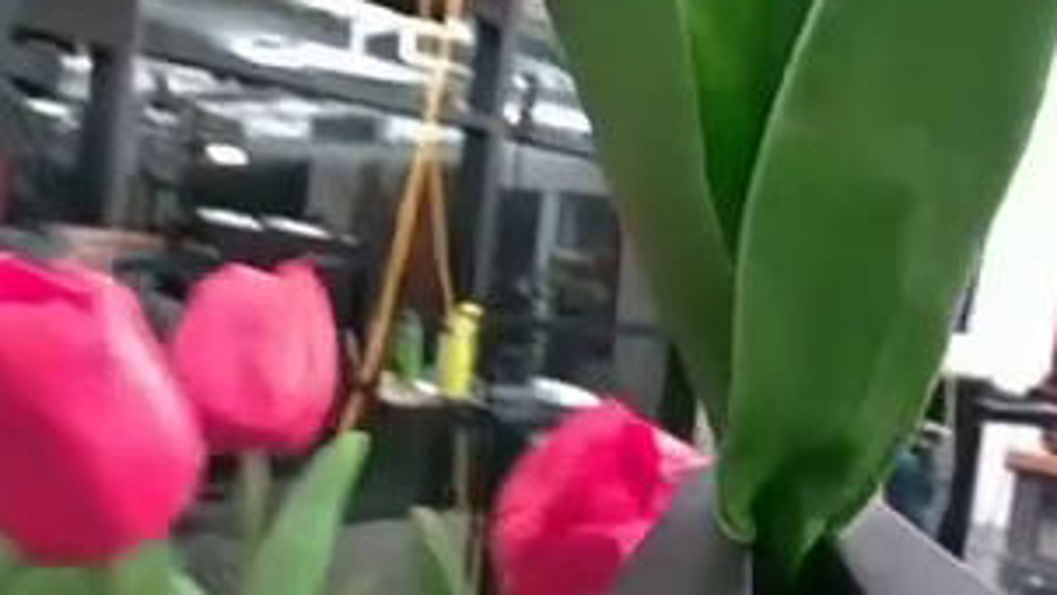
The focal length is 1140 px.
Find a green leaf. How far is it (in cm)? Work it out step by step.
Pixel: (908, 99)
Edge pixels: (788, 67), (1025, 153)
Size in the image = √((1025 − 788)² + (153 − 67)²) = 252 px
True size ≈ 1.8 cm
Distance = focal length × true size / size in the image = 1140 × 1.8 / 252 = 8.1 cm
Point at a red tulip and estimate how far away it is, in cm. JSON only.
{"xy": [54, 397], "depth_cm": 15.8}
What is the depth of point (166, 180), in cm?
351.5
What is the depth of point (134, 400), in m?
0.167
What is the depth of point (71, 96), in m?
3.253
